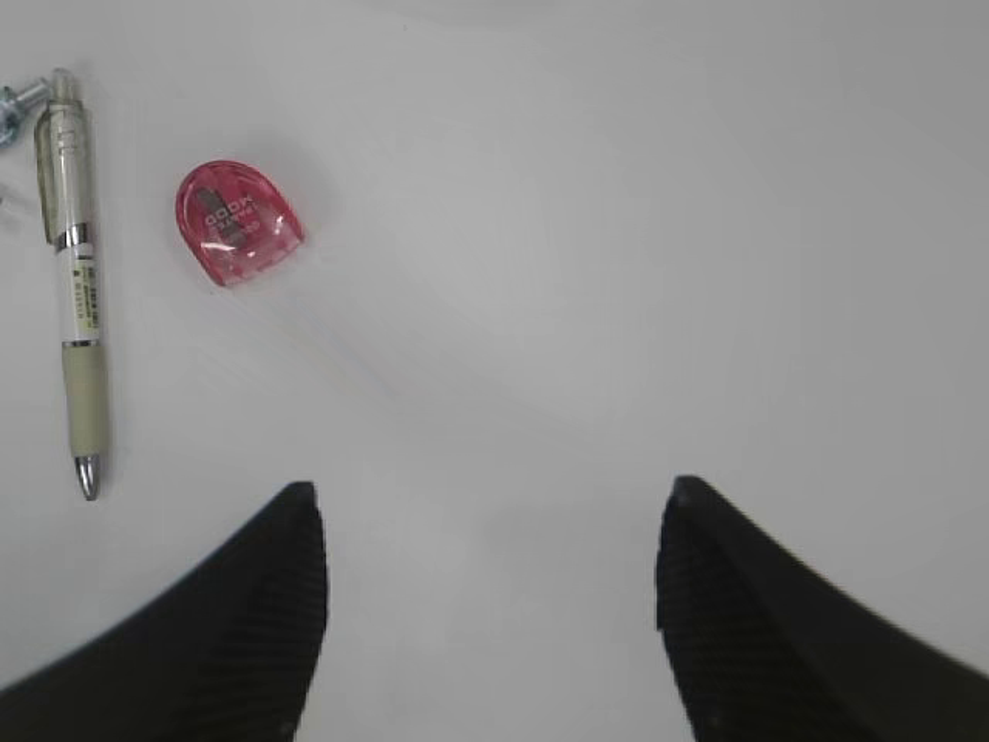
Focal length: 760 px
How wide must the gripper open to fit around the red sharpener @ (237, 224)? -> The red sharpener @ (237, 224): about 1.4 in.
